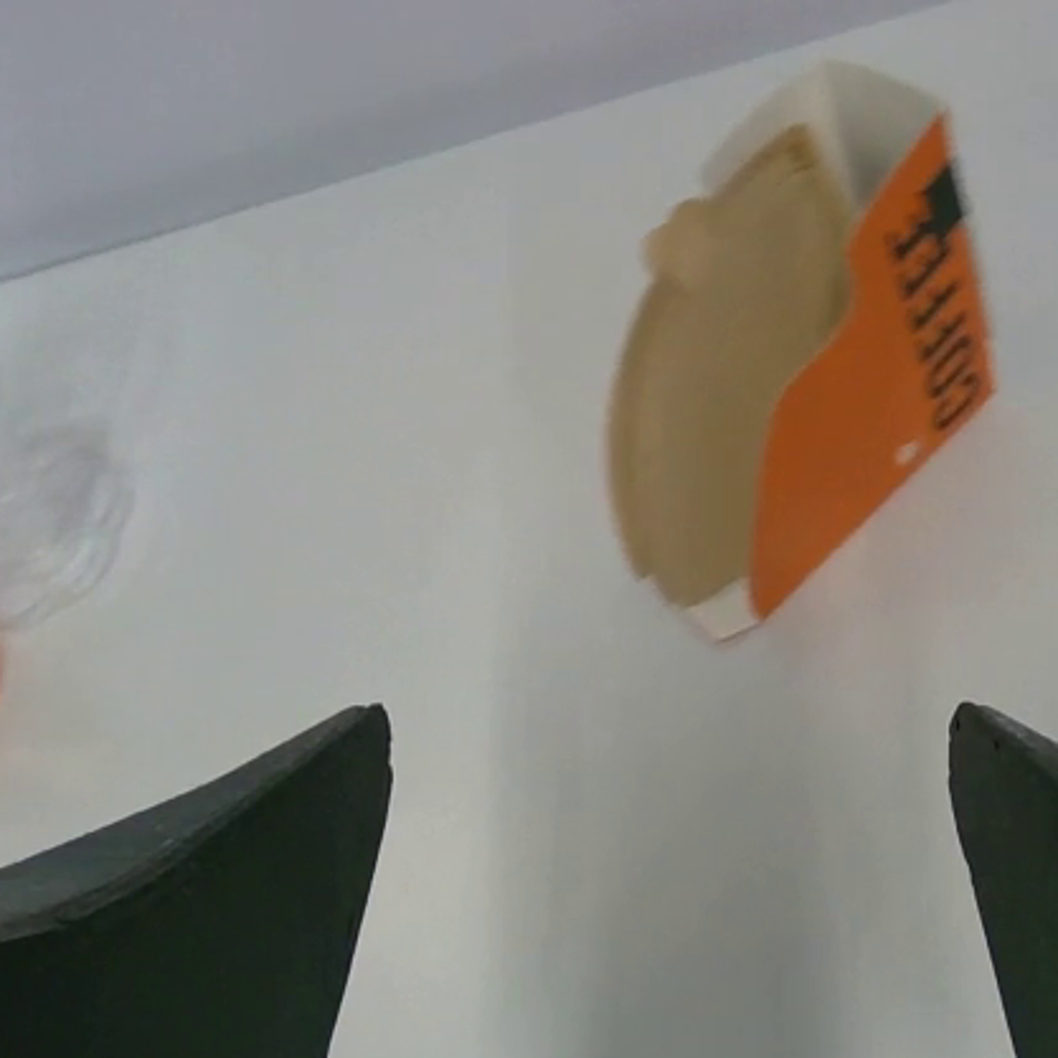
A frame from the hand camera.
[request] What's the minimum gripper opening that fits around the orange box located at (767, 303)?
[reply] 15.5 cm
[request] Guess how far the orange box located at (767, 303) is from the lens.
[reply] 32.4 cm
